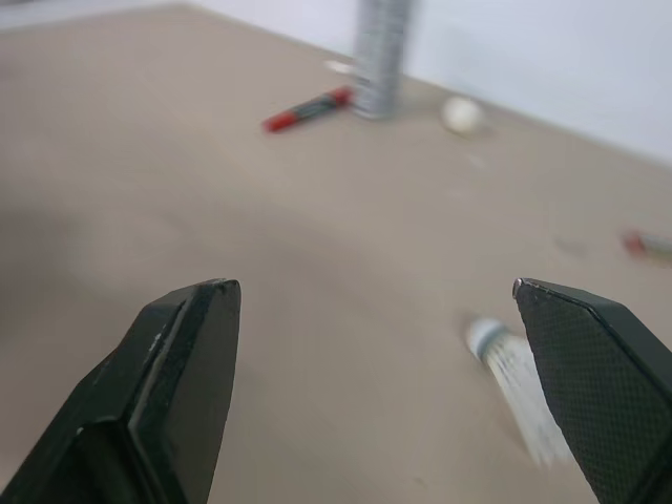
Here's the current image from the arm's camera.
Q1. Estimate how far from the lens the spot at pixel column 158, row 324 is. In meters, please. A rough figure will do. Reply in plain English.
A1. Along the camera's viewing axis, the spot at pixel column 158, row 324 is 0.07 meters out.

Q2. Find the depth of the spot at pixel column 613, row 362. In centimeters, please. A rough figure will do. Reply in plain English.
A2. The estimated depth of the spot at pixel column 613, row 362 from the camera is 7 centimeters.

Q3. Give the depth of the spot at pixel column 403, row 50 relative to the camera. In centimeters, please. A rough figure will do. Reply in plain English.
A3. The spot at pixel column 403, row 50 appears at a camera distance of 44 centimeters.

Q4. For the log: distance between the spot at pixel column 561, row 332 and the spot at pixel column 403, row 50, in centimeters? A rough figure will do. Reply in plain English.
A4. Between the spot at pixel column 561, row 332 and the spot at pixel column 403, row 50, the distance is 43 centimeters.

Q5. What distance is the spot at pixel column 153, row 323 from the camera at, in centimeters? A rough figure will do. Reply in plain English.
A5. From the viewpoint of this photo, the spot at pixel column 153, row 323 is 7 centimeters away.

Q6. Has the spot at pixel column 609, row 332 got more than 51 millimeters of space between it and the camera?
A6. Yes.

